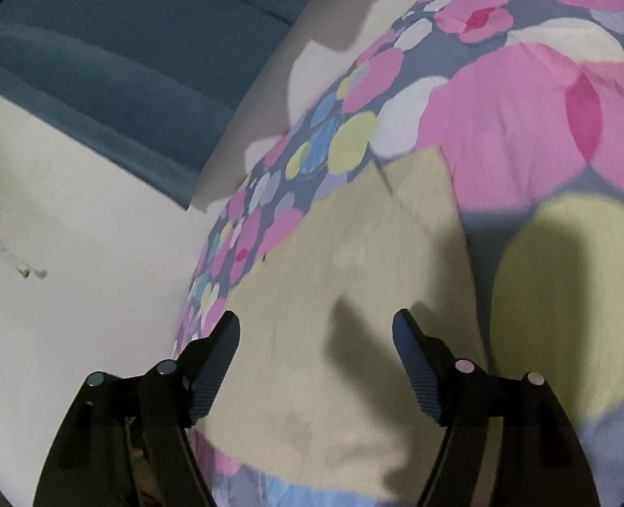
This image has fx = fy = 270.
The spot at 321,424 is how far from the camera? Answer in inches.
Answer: approximately 6.4 inches
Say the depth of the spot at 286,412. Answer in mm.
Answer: approximately 201 millimetres
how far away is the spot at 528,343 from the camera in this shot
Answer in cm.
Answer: approximately 8.5 centimetres
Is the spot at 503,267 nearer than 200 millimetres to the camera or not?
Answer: yes
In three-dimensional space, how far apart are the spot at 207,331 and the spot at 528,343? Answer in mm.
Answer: approximately 581 millimetres
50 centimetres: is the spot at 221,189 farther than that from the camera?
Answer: yes
